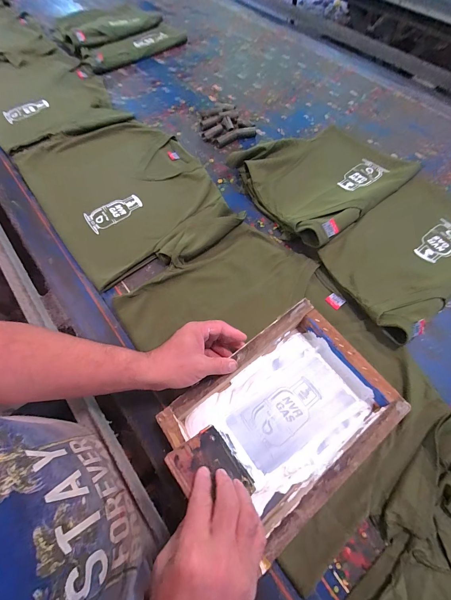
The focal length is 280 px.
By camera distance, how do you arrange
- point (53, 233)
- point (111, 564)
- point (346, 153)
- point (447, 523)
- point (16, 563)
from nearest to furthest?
1. point (16, 563)
2. point (111, 564)
3. point (447, 523)
4. point (53, 233)
5. point (346, 153)

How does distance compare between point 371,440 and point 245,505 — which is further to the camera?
point 371,440

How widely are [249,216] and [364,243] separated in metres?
0.249

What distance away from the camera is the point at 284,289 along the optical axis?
20.75 inches

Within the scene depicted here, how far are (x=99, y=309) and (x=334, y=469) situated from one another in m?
0.471

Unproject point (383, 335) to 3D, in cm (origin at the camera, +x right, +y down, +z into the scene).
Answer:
(27.8, 6.3, 48.8)

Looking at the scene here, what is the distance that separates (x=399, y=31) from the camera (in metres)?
1.268

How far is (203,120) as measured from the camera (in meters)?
0.771

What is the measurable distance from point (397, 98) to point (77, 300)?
1031mm

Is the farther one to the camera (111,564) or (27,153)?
(27,153)

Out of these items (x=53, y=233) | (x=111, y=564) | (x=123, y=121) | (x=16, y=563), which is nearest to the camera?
(x=16, y=563)

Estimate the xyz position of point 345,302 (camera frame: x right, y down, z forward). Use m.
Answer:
(0.227, 0.006, 0.525)

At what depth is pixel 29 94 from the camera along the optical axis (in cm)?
89.4

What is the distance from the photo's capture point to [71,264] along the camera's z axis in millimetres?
580

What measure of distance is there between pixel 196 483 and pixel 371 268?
475 millimetres

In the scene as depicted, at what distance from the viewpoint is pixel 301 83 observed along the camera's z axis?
33.41 inches

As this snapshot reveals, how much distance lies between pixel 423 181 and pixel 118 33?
1156 mm

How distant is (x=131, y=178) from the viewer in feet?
2.301

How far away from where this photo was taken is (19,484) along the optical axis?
0.244 meters

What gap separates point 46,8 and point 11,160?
99.5 centimetres

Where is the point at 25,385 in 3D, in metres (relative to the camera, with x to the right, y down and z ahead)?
(-0.242, 0.103, 0.335)

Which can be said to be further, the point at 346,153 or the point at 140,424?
the point at 346,153

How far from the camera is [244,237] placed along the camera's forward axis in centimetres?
58.9
